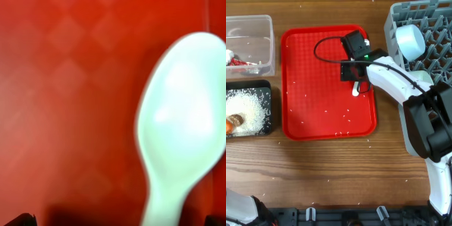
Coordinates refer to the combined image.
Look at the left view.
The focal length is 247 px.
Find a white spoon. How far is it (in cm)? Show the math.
Pixel: (184, 136)
Opposite edges: (138, 147), (217, 161)
Apparent size = √((217 - 138)² + (161 - 147)²) = 80 px
Real size ≈ 2.9 cm
Depth = focal length × real size / apparent size = 247 × 2.9 / 80 = 9.0 cm
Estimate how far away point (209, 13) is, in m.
0.096
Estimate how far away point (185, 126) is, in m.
0.090
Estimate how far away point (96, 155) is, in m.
0.101
